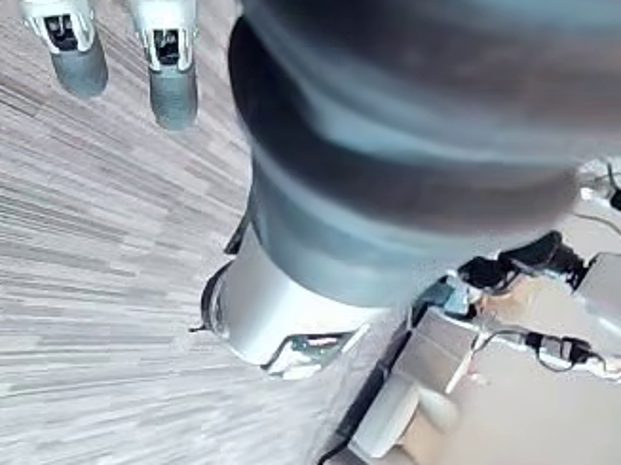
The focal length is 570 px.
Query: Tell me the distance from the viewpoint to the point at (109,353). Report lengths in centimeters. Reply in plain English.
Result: Close to 128.8 centimetres.
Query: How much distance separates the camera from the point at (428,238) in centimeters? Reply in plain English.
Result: 7.9 centimetres, roughly.
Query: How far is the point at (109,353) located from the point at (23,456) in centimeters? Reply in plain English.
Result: Just about 26.7 centimetres.
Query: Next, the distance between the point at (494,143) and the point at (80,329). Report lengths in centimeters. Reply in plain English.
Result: About 120.7 centimetres.
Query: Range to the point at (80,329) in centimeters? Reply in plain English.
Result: I'd estimate 114.7 centimetres.
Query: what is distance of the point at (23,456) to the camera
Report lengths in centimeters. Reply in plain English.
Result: The depth is 121.2 centimetres.
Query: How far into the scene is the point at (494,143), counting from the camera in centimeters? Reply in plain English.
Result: Approximately 6.3 centimetres.
